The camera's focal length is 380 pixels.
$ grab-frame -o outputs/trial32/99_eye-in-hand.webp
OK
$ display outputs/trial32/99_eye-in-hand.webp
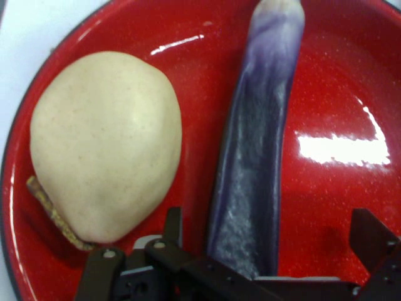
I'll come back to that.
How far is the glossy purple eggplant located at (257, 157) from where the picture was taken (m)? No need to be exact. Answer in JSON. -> {"value_m": 0.18}
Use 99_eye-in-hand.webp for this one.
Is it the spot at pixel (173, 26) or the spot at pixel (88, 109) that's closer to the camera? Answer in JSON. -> {"value": "spot at pixel (88, 109)"}
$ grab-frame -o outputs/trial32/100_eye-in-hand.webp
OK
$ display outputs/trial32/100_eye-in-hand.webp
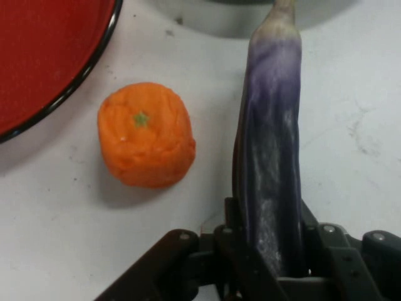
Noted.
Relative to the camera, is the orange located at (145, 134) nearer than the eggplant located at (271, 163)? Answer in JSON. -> {"value": false}
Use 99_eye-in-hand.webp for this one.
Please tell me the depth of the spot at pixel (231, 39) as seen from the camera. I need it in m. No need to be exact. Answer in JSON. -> {"value_m": 0.24}
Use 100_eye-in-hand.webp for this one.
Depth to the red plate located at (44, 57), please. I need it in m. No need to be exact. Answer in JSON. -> {"value_m": 0.28}
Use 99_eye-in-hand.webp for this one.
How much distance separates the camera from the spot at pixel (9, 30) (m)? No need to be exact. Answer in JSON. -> {"value_m": 0.26}
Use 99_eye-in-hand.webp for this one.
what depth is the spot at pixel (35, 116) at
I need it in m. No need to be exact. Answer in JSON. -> {"value_m": 0.18}
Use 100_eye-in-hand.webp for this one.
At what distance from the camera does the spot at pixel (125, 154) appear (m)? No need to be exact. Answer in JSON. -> {"value_m": 0.20}
